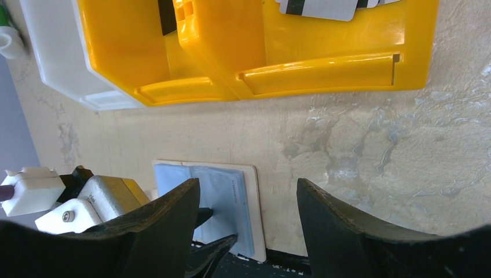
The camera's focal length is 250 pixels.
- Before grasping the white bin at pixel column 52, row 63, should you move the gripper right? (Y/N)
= N
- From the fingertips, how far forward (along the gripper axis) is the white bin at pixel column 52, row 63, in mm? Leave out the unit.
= 176
